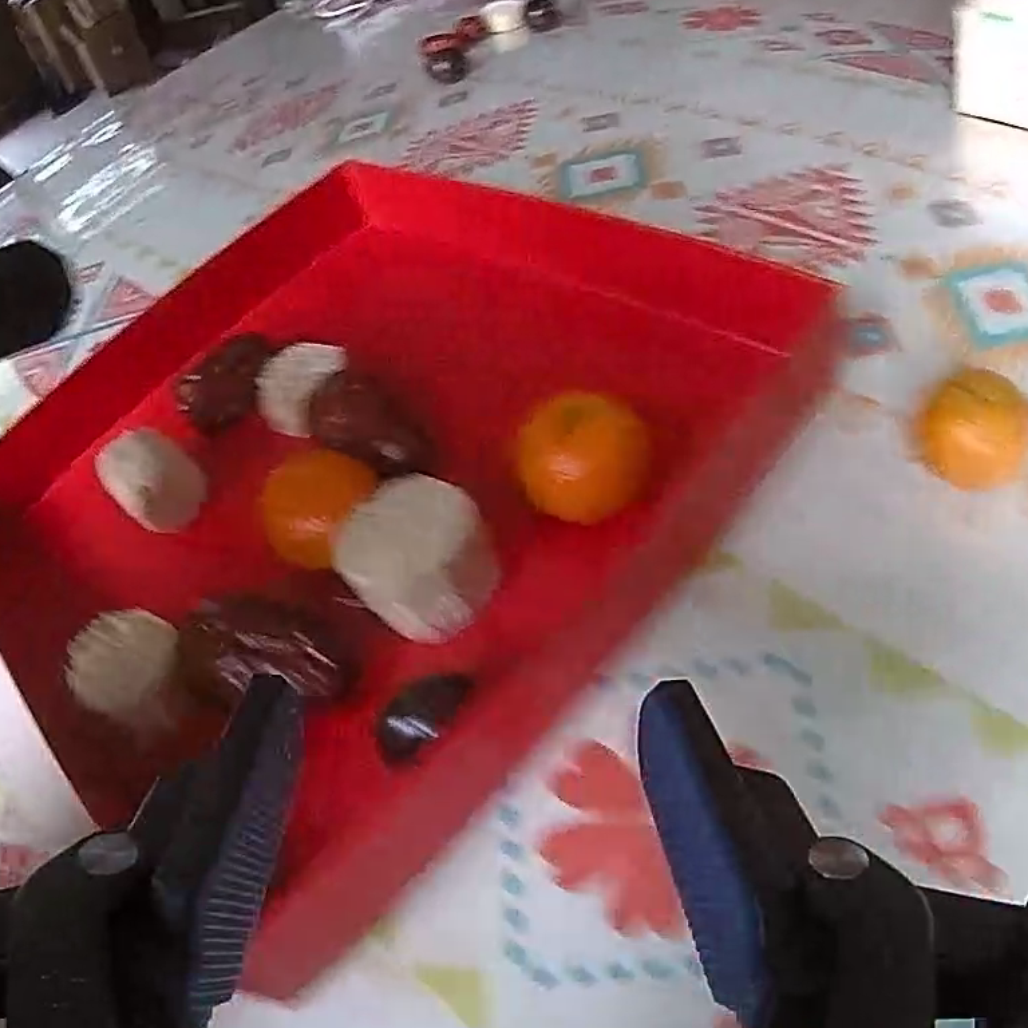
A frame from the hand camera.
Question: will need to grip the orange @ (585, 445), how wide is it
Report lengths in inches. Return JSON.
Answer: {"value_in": 1.4}

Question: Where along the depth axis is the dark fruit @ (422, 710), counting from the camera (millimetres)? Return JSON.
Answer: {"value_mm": 174}

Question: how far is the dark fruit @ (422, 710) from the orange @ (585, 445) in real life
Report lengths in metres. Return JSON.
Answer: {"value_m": 0.076}

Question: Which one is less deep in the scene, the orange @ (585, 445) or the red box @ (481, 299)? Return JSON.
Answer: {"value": "orange"}

